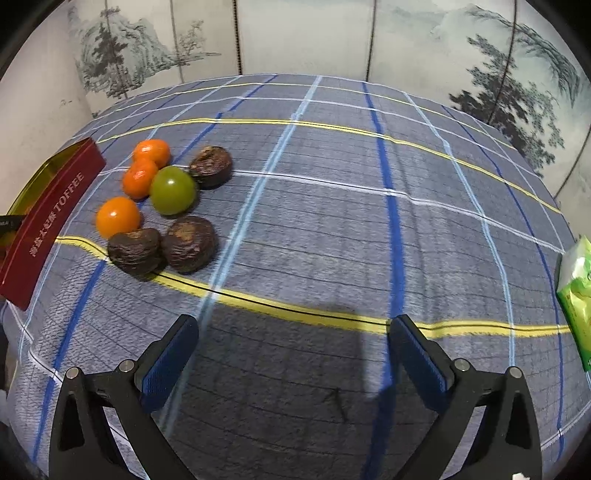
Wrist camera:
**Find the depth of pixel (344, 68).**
The depth of pixel (344, 68) is 61.9 cm.

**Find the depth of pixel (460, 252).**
The depth of pixel (460, 252) is 13.5 cm.

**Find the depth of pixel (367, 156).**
The depth of pixel (367, 156) is 20.1 cm.

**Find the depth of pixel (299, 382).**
The depth of pixel (299, 382) is 9.5 cm.

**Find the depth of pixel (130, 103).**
The depth of pixel (130, 103) is 44.2 cm.

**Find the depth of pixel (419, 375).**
The depth of pixel (419, 375) is 6.8 cm.

